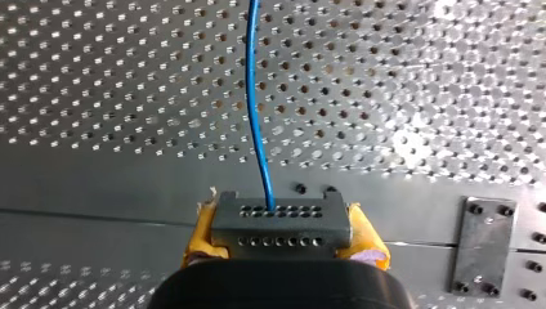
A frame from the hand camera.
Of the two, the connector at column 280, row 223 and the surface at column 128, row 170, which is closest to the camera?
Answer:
The connector at column 280, row 223 is closer to the camera.
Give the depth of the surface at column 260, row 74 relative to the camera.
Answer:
36.0 cm.
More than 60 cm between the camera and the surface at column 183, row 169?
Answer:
Nope.
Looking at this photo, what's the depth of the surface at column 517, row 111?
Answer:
It's about 36.6 cm away.
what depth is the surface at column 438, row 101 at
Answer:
The surface at column 438, row 101 sits about 36.4 cm away.
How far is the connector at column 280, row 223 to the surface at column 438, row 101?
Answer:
Just about 30.3 cm.
